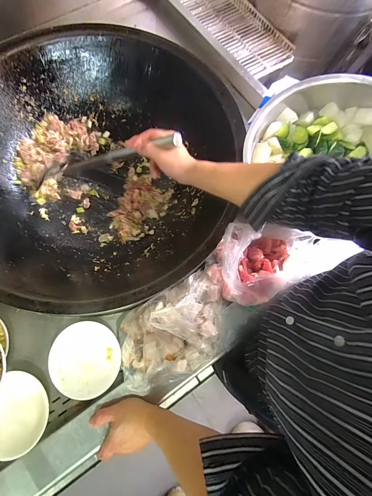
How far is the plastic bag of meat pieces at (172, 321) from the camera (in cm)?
49.3
